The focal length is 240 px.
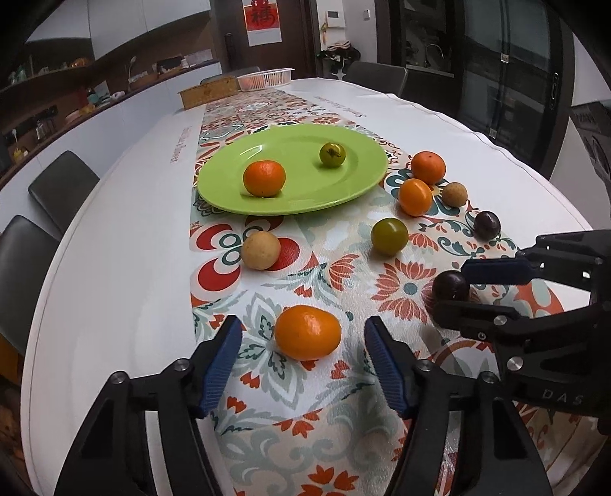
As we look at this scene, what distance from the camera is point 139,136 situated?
1418 mm

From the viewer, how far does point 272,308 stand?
15.2cm

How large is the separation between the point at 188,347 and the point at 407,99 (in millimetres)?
2388

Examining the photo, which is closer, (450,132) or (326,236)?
(326,236)

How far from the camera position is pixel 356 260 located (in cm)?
17.0

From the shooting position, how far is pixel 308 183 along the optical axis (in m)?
0.234

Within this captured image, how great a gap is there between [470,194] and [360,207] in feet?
0.487

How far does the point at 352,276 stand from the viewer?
16.1 centimetres

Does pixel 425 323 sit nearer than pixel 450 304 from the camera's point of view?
No

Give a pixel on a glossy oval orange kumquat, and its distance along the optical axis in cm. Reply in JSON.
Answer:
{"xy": [307, 332], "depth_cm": 11.2}

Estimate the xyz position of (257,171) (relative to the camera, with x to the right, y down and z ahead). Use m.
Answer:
(-0.041, -0.079, 0.198)

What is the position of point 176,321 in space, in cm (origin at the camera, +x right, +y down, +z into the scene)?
(-9.2, 4.5, 15.0)

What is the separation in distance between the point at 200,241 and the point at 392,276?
0.543 feet

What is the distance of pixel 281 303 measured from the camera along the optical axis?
154 millimetres

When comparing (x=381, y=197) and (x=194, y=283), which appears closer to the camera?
(x=194, y=283)

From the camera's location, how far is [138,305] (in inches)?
6.32

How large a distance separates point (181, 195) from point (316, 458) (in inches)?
11.82

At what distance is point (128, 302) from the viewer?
0.535ft
